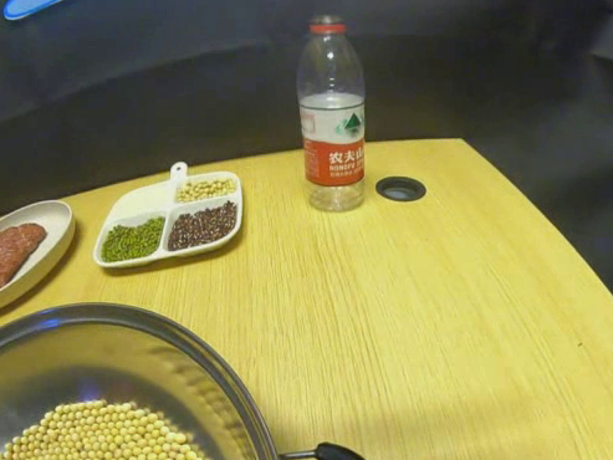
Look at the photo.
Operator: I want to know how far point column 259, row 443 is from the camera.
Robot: 5.3 in.
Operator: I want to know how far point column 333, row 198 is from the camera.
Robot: 15.9 in.
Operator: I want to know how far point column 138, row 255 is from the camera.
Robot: 14.3 in.
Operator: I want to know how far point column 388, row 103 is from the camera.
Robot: 20.6 in.
